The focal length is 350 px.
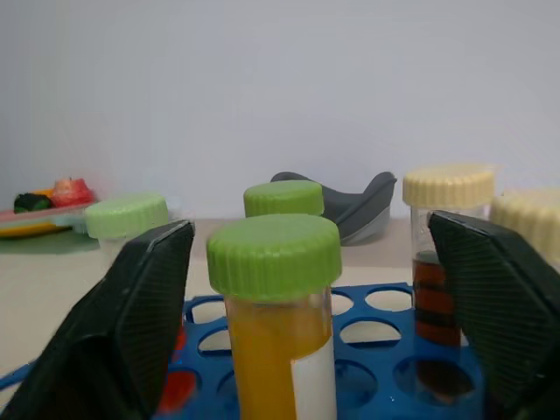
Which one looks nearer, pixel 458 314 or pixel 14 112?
pixel 458 314

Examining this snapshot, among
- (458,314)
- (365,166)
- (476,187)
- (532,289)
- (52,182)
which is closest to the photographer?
(532,289)

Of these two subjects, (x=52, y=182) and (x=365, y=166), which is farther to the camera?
(x=52, y=182)

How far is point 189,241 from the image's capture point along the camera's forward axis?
0.317ft

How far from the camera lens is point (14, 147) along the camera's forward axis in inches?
31.25

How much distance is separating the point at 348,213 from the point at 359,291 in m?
0.237

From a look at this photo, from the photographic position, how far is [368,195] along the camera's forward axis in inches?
16.38

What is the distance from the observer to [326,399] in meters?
0.092

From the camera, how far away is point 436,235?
0.310 feet

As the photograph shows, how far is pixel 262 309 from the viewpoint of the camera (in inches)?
3.25

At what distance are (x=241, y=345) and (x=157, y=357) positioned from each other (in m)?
0.025

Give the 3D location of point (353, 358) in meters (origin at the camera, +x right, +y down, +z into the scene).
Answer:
(0.030, 0.059, 0.134)

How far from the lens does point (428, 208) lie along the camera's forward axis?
130 millimetres

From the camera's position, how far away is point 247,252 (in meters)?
0.078

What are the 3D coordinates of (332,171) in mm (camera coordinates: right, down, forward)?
(92, -60, 550)

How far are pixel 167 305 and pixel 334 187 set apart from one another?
494 mm
